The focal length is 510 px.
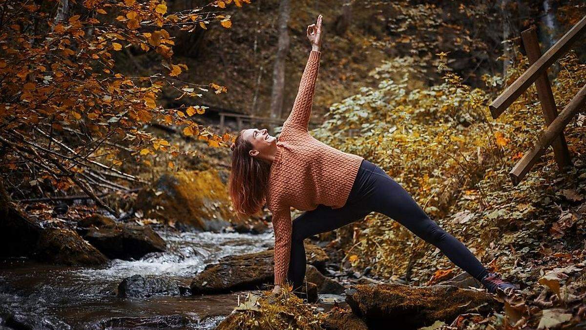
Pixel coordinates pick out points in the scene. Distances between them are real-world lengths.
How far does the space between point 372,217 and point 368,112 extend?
2.43m

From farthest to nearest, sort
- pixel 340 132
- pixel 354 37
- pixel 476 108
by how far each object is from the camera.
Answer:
pixel 354 37 → pixel 340 132 → pixel 476 108

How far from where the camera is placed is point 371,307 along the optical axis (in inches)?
135

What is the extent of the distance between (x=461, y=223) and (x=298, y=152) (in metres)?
2.57

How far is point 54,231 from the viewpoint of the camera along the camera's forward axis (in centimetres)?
659

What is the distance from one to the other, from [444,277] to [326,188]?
6.32 feet

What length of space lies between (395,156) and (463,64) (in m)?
15.2

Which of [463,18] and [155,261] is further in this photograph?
[463,18]

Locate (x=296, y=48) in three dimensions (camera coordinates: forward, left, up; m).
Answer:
(24.80, -0.18, 5.70)

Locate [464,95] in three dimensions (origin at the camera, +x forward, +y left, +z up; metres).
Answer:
(6.37, -2.16, 0.88)

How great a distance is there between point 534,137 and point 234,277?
141 inches

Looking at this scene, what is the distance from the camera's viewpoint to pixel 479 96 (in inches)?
254

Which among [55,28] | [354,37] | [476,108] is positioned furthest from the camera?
[354,37]

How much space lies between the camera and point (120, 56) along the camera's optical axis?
18328 mm

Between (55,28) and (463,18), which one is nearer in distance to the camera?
(55,28)

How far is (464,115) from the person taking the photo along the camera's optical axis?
6.34 metres

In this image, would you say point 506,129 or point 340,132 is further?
point 340,132

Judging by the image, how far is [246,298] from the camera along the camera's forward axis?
11.9 ft

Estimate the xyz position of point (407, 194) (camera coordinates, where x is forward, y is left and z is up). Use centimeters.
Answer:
(374, -85, -22)

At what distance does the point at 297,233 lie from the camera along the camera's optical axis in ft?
12.6

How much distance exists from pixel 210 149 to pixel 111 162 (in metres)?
6.80

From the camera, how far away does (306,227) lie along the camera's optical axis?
151 inches

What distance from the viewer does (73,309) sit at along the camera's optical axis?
15.3ft
